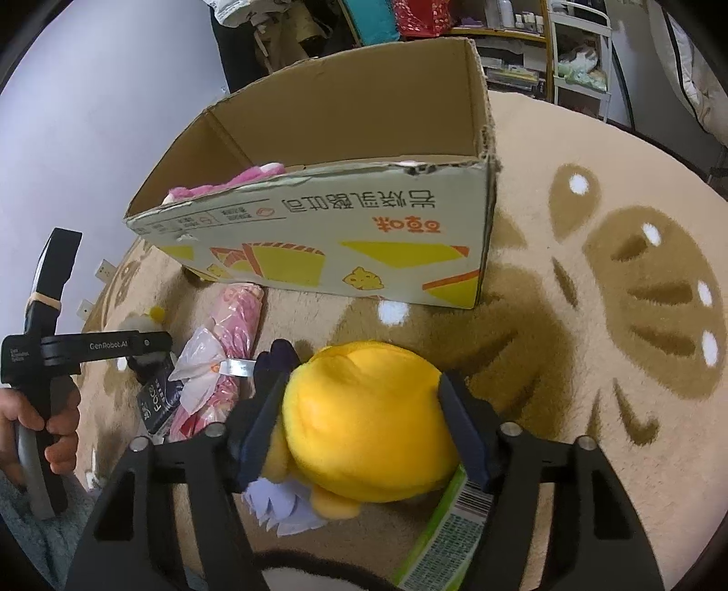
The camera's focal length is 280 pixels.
Operator: Give the depth of the open cardboard box near [318, 254] relative to the camera.
1: 7 cm
2: 14 cm
Robot: 2
Operator: Tell me how far into the scene the green packet near [446, 536] sits, measured from the camera.
1: 7 cm
2: 3 cm
Robot: 1
Operator: Which is closest to the camera between pixel [126, 349] and pixel [486, 121]?
1: pixel [486, 121]
2: pixel [126, 349]
Robot: 1
Operator: Need depth of the round yellow plush toy near [364, 431] from the camera.
1: 20 cm
2: 31 cm
3: 9 cm
4: 13 cm
Robot: 3
Operator: I'd like to know the distance between the green packet near [446, 536] and the round yellow plush toy near [364, 431].
1: 3 cm
2: 5 cm
Robot: 2
Operator: how far is it pixel [231, 235] to the open cardboard box near [318, 254]
1: 12 cm
2: 5 cm
3: 8 cm
4: 18 cm
Robot: 2
Operator: Find the distance between pixel [211, 149] and the camera.
1: 5 cm
2: 22 cm
3: 11 cm
Robot: 2
Operator: How far is pixel [137, 335] beyond pixel [231, 235] as seen from the camera, in cm? No need to be exact.
Robot: 3 cm
